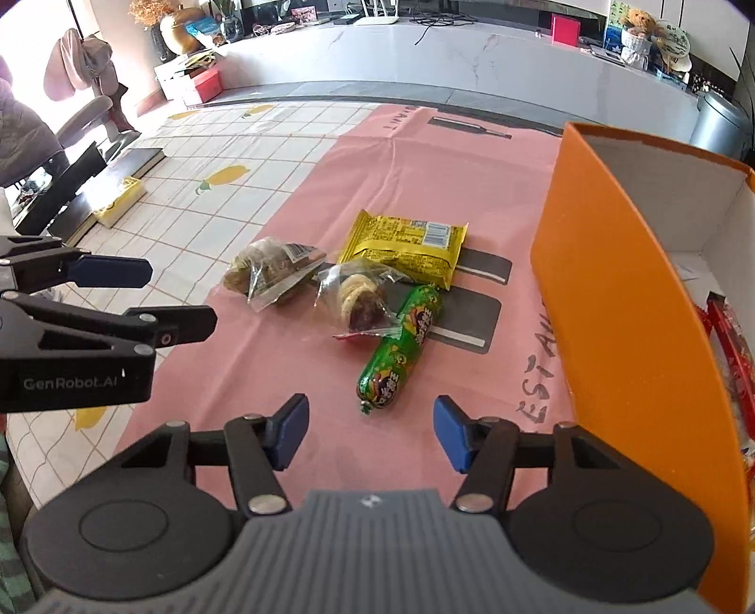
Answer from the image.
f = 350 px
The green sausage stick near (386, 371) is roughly 0.023 meters across.
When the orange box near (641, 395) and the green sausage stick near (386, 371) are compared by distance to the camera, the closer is the orange box.
